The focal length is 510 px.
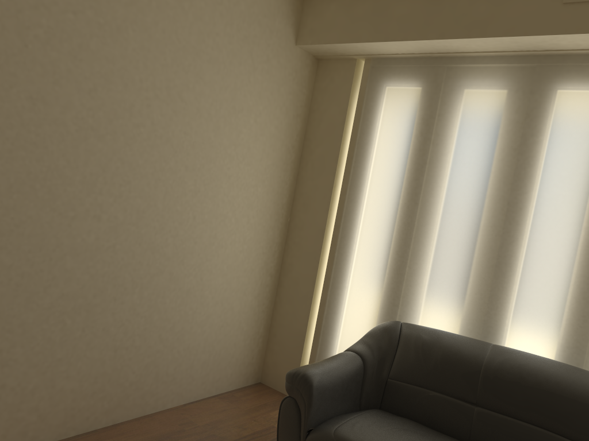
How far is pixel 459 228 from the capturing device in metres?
3.19

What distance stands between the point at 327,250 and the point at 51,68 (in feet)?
7.38

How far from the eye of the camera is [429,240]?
330 cm

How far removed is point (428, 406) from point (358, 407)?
401 millimetres

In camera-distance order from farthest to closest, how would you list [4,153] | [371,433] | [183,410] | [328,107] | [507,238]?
1. [328,107]
2. [183,410]
3. [507,238]
4. [371,433]
5. [4,153]

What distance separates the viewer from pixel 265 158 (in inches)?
144

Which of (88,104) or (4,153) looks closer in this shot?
(4,153)

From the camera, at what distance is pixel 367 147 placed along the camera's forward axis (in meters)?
3.62

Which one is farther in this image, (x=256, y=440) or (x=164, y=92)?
(x=256, y=440)

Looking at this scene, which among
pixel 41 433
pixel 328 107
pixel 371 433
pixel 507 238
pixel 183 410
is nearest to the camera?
pixel 371 433

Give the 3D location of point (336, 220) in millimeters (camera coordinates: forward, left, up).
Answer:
(3758, -311, -2)

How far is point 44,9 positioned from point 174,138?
944 mm

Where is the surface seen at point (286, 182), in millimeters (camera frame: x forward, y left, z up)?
(3913, 60, 289)

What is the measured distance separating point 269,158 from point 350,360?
156cm

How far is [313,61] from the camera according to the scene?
12.8ft

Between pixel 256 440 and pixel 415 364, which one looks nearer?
pixel 415 364

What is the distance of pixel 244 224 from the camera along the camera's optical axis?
3.62m

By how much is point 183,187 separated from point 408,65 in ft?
5.65

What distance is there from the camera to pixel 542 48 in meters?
2.90

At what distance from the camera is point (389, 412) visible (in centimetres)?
292

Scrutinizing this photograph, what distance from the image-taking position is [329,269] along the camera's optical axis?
3.77m

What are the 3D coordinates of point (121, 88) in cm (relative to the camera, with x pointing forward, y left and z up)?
(268, 91, 70)

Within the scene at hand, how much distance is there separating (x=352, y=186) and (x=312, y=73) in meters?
0.96
